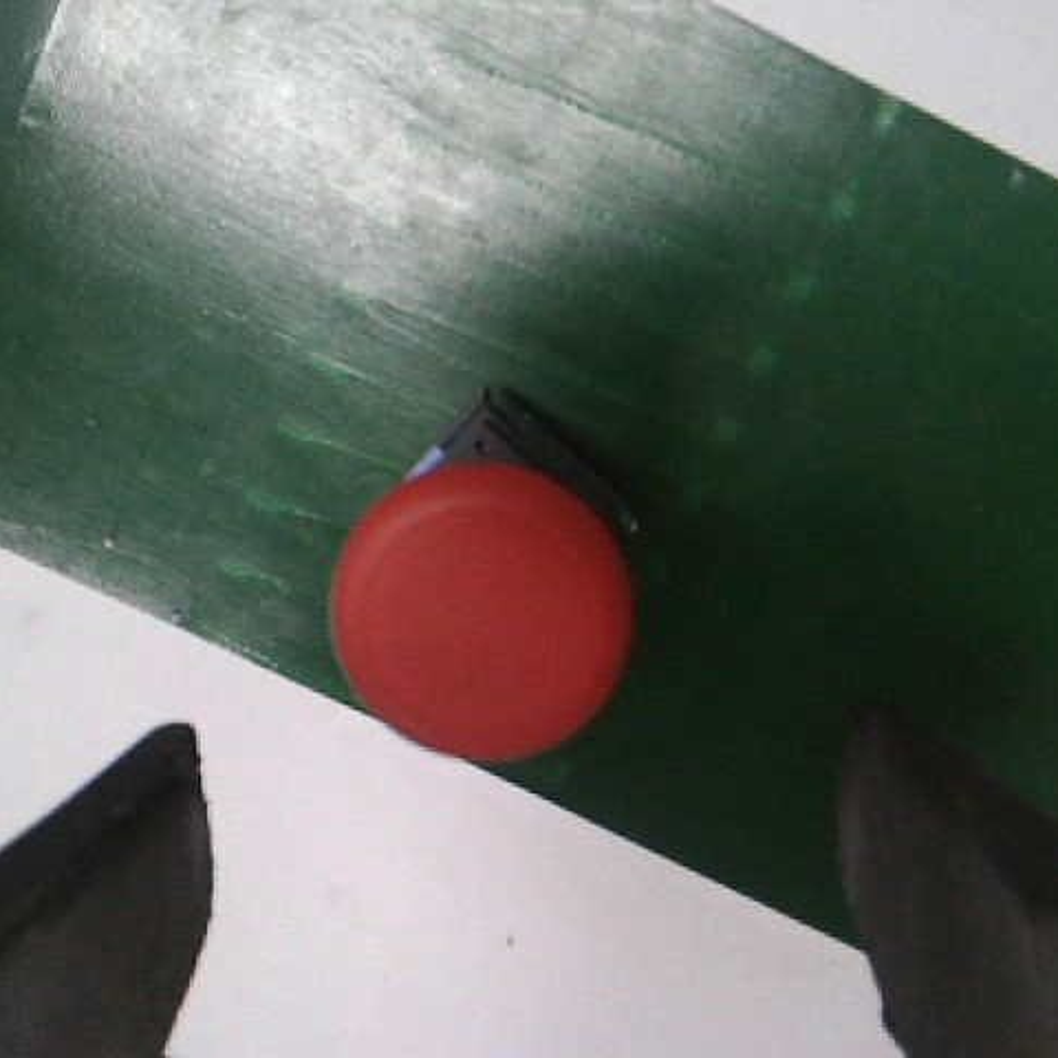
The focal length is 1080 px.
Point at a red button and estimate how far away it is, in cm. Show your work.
Pixel: (483, 596)
Edge pixels: (335, 572), (624, 644)
Apparent size = √((624 − 335)² + (644 − 572)²) = 298 px
Physical size ≈ 4.0 cm
Depth = focal length × physical size / apparent size = 1080 × 4.0 / 298 = 14.5 cm
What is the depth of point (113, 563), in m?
0.213
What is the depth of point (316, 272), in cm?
20.1
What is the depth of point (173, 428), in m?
0.208
